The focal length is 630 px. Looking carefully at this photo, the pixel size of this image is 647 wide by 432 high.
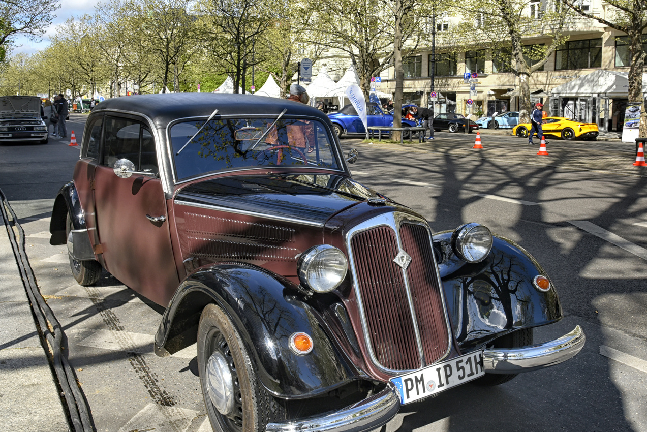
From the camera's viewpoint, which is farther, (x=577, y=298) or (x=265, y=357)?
(x=577, y=298)

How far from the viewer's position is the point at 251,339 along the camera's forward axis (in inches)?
113

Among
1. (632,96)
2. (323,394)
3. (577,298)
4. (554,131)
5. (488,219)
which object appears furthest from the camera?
(554,131)

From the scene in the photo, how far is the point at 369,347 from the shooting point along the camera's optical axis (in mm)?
3024

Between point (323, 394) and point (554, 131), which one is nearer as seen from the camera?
point (323, 394)

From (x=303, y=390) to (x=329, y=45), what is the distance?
30874 millimetres

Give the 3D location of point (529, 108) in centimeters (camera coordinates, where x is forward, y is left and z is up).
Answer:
(3825, -1232, 643)

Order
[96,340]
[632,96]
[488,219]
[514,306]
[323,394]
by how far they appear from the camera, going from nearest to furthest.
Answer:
[323,394] < [514,306] < [96,340] < [488,219] < [632,96]

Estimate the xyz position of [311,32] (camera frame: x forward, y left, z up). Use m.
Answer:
(33.39, 0.65, 9.62)

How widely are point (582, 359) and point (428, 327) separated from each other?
1.81m

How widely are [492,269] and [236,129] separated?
1956 millimetres

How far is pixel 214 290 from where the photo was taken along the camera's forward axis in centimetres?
315

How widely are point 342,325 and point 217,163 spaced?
170 centimetres

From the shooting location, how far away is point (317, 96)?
136ft

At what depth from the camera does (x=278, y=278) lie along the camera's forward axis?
3186mm

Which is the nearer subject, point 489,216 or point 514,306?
point 514,306

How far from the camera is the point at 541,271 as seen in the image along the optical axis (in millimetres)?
3884

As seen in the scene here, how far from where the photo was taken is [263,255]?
138 inches

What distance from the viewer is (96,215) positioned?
17.7 feet

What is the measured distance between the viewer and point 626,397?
3.86m

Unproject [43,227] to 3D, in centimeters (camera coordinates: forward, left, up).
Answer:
(870, 387, -16)

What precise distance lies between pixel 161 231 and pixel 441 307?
75.8 inches

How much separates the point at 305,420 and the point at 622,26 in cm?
2946
